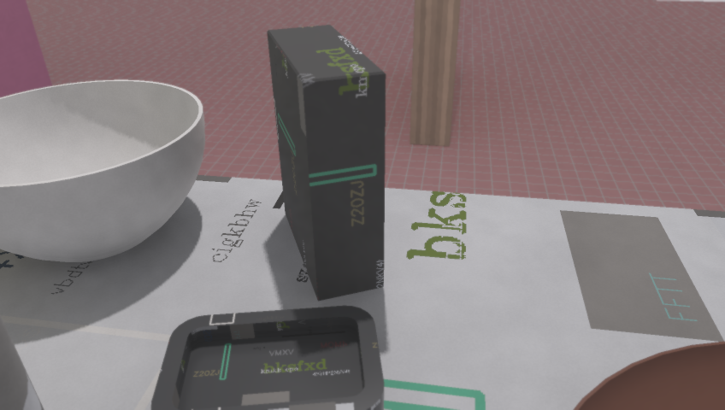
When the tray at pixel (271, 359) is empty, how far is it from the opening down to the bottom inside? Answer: 0.8 centimetres
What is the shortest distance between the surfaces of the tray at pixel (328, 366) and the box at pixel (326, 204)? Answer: 2.0 centimetres
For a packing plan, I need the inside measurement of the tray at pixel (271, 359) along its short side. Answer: 4.0 centimetres
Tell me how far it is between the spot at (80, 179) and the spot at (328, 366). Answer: 12.7 centimetres
